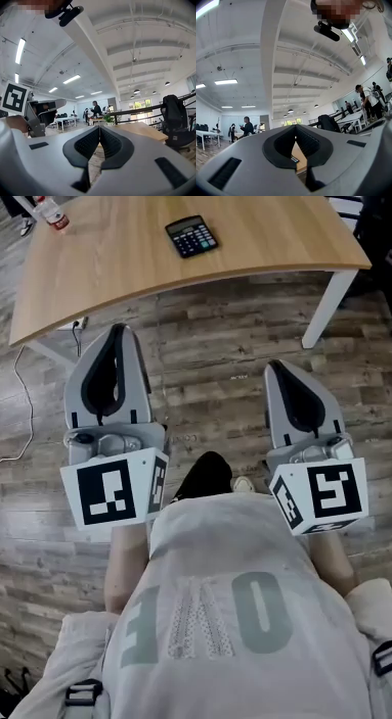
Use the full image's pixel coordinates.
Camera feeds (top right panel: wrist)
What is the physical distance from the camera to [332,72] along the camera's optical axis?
370.5 cm

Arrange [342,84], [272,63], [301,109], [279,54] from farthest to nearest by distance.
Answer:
1. [301,109]
2. [342,84]
3. [279,54]
4. [272,63]

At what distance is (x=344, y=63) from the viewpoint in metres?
2.756

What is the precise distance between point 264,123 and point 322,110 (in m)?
6.575

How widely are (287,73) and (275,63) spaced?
0.793 m

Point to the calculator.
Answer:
(295, 159)

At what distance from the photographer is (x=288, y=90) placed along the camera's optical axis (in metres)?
4.796

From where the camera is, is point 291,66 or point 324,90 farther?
point 324,90

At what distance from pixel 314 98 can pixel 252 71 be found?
684.2 centimetres

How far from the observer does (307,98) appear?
681.4 cm

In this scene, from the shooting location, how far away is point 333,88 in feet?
18.404

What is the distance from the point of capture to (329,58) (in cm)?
225.0

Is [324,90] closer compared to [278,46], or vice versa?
[278,46]

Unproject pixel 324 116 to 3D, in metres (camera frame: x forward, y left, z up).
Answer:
(1.518, -0.879, -0.541)

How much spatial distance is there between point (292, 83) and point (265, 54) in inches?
138.30

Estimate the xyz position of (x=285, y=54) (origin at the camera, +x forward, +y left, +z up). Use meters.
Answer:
(2.096, 0.354, 1.838)

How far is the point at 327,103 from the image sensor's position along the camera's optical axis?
6.118m

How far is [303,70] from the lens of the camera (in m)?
3.152
